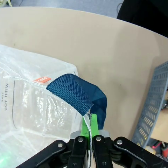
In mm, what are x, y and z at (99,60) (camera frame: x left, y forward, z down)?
(-44, 366, -69)

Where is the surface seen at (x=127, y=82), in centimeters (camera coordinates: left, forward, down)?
(-12.6, 35.6, -0.4)

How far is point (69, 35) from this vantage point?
37.2cm

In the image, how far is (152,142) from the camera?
0.32 meters

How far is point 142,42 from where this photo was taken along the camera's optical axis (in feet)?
1.14

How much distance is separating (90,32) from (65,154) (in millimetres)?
351

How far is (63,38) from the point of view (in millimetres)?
374

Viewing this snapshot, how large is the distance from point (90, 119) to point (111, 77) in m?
0.25

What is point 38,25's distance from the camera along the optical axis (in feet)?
1.26

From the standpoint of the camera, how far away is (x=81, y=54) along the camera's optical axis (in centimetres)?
36.9

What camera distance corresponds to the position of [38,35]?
383 mm

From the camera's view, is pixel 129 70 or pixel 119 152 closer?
pixel 119 152

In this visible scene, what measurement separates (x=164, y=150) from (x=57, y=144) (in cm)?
37.2

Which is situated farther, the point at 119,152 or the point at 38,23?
the point at 38,23

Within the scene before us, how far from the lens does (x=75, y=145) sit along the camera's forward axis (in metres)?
0.09

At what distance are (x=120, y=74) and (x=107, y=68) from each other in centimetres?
4.3
